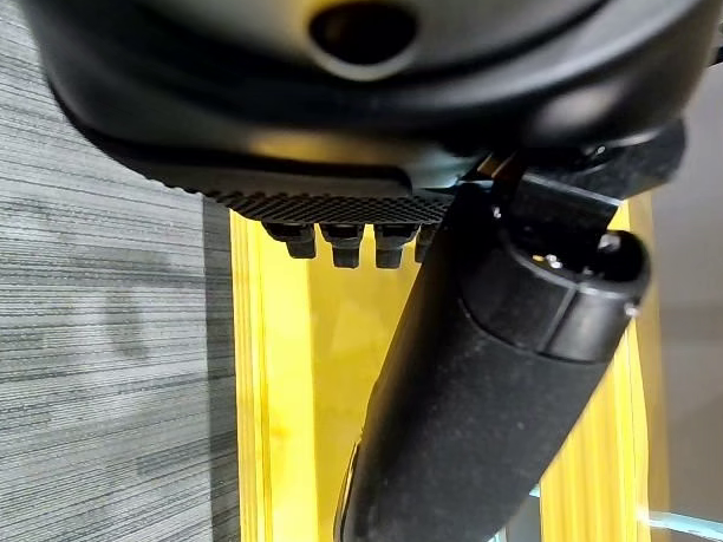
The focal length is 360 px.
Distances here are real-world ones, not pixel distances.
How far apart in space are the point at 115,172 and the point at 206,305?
23.7cm

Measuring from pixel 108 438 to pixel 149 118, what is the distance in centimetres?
60.9

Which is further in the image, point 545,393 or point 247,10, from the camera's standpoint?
point 545,393

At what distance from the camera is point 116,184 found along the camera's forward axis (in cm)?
55.3

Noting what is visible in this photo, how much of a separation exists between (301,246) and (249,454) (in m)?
0.457

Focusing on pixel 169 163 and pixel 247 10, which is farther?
pixel 169 163

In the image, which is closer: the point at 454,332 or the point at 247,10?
the point at 247,10

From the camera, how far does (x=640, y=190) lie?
0.197 feet

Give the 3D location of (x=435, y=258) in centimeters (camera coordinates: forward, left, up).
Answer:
(7.5, -1.6, 0.3)

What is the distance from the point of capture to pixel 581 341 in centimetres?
6.4

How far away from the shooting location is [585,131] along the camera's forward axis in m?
0.054

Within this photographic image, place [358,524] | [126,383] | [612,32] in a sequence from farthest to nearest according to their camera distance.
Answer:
[126,383] > [358,524] > [612,32]

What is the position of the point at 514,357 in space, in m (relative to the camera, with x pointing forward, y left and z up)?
(0.068, -0.030, -0.017)

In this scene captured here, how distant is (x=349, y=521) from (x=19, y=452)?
0.560 meters

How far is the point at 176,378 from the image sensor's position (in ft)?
1.891

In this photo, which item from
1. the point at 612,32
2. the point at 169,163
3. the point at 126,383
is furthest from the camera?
the point at 126,383

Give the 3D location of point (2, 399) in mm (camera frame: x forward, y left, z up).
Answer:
(439, 433, -156)

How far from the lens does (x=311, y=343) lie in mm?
566

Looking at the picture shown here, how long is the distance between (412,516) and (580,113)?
0.094 m

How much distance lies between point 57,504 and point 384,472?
597mm

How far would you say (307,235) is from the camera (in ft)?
0.520

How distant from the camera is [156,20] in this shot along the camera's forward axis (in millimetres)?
45

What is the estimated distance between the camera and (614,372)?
222 millimetres
